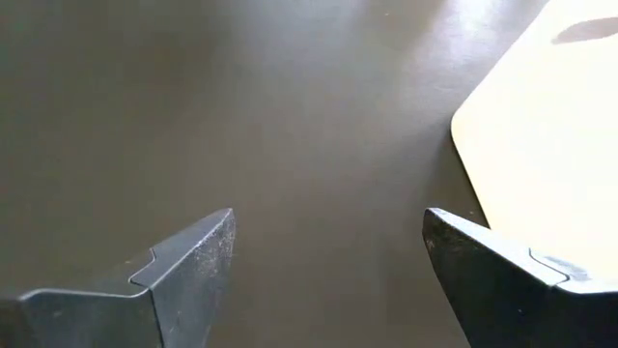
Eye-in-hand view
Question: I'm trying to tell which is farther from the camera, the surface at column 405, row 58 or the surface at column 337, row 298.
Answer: the surface at column 405, row 58

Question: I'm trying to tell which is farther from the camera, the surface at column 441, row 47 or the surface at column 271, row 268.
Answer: the surface at column 441, row 47

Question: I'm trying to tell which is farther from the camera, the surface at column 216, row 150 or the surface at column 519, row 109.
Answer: the surface at column 216, row 150

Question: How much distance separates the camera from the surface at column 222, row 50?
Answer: 0.201 m

